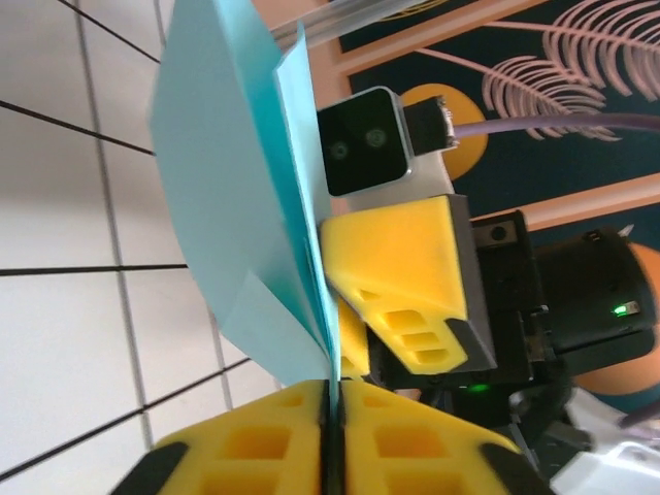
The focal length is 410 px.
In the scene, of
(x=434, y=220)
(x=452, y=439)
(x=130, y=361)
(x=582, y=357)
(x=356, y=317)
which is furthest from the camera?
(x=130, y=361)

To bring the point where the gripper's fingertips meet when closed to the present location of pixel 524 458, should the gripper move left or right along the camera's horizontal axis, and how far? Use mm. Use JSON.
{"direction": "right", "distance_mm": 28}

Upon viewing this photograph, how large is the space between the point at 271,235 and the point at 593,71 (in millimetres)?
728

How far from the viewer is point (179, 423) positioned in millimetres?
311

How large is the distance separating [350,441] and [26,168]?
26.6 centimetres

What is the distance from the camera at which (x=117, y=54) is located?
1.105 feet

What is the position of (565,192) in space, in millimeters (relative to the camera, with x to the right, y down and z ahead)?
(371, -90, 633)

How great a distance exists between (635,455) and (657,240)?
1.549 feet

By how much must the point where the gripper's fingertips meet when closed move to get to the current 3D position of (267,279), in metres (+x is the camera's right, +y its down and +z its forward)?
(-0.018, -0.026, 0.016)

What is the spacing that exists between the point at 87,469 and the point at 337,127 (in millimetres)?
238

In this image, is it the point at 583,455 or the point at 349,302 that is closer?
the point at 349,302

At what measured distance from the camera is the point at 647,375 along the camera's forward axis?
0.522 metres

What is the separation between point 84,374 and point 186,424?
100mm

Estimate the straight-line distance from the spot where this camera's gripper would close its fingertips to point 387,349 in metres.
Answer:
0.069

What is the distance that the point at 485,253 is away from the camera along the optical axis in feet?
0.539

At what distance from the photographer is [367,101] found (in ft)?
0.576

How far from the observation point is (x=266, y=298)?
0.368ft

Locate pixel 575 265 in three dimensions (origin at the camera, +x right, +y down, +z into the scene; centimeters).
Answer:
(12.5, 0.8, 20.4)

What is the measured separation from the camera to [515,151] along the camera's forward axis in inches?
25.88

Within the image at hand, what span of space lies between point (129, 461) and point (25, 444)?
0.071 meters

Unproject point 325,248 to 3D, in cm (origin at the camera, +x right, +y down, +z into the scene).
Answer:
(-0.1, 0.0, 9.8)

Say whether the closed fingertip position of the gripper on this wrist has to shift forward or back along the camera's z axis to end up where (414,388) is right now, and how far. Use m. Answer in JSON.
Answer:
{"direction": "forward", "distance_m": 0.062}

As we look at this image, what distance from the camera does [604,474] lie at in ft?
0.775

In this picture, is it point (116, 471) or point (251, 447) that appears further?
point (116, 471)

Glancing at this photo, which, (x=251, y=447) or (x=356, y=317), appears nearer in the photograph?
(x=251, y=447)

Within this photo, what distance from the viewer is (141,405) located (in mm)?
281

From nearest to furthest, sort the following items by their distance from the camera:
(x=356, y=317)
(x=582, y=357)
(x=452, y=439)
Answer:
(x=452, y=439)
(x=356, y=317)
(x=582, y=357)
